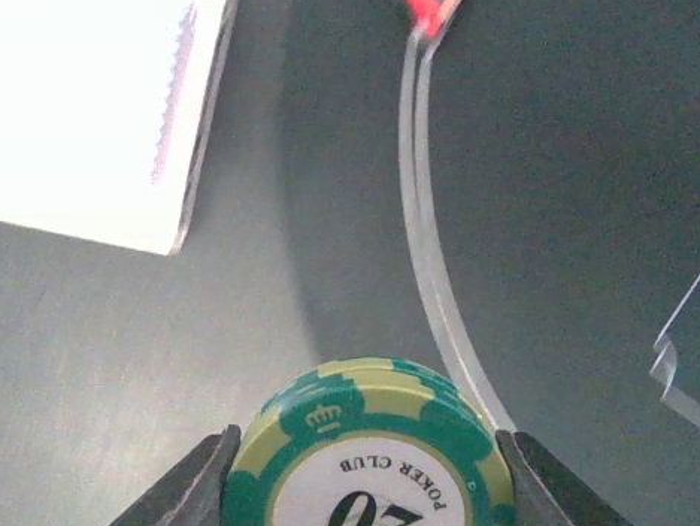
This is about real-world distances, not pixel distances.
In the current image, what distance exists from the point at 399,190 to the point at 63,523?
169mm

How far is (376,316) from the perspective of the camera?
0.683 ft

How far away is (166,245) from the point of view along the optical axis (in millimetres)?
187

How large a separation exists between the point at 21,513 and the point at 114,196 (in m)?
0.12

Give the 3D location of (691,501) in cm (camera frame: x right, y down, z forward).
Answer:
(12.8, 8.9, 21.7)

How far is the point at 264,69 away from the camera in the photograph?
204 mm

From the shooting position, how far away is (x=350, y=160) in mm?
206

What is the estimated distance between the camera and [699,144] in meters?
0.21

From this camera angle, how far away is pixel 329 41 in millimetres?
203

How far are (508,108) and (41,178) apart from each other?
0.15 m

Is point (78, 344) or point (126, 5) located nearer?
point (126, 5)

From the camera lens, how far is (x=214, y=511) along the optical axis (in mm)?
80

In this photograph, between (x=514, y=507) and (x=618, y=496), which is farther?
(x=618, y=496)

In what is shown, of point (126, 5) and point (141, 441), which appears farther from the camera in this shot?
point (141, 441)

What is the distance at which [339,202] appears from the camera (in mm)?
206

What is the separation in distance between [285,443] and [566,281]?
0.518 ft

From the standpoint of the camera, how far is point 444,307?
20.9cm

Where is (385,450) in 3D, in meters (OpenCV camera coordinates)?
(0.005, 0.026, 0.081)

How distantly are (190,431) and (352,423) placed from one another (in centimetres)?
14.5

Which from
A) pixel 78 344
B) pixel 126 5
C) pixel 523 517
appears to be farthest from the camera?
pixel 78 344

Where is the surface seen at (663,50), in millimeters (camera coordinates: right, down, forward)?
(114, -77, 209)

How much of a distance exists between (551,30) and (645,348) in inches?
4.74

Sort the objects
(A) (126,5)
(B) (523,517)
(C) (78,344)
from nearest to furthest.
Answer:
(B) (523,517)
(A) (126,5)
(C) (78,344)
